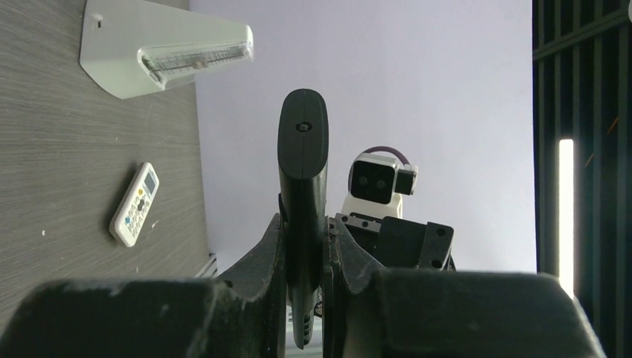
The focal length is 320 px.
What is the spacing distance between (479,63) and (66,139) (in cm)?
94.3

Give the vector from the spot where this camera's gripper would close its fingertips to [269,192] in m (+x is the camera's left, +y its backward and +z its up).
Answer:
(0.123, -0.720, -0.015)

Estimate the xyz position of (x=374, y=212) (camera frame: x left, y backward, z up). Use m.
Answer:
(-0.056, -0.311, -0.031)

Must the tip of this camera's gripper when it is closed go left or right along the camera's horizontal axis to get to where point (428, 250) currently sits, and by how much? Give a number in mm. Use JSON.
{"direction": "right", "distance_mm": 93}

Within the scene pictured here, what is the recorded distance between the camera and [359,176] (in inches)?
12.27

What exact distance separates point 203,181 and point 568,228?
2.36 meters

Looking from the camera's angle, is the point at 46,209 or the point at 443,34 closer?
the point at 46,209

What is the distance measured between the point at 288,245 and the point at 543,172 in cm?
282.2

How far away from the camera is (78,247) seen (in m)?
0.36

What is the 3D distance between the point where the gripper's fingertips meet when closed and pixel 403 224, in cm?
15.7

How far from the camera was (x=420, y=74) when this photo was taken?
2.875 feet

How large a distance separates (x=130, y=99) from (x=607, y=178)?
2522 mm

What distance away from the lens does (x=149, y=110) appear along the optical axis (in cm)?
55.0

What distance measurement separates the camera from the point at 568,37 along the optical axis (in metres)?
2.13

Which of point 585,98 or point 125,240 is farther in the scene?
point 585,98

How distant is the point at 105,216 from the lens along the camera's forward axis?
410mm

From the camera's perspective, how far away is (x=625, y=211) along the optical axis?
5.949ft

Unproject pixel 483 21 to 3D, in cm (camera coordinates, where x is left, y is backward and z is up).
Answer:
(-46.2, -87.9, 43.7)

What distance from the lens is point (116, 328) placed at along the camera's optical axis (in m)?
0.03

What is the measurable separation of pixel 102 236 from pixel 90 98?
0.565 ft

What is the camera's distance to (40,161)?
0.31 m

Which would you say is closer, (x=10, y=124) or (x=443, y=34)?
(x=10, y=124)

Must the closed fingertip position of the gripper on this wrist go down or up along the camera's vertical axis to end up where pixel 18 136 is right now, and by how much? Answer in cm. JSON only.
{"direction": "up", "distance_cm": 5.8}

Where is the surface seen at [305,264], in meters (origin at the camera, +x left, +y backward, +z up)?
(0.004, -0.119, -0.031)

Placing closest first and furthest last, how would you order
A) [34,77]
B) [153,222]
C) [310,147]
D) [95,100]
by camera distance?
[310,147]
[34,77]
[95,100]
[153,222]

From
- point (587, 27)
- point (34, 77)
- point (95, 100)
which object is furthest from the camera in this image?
point (587, 27)

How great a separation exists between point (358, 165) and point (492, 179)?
2.447 feet
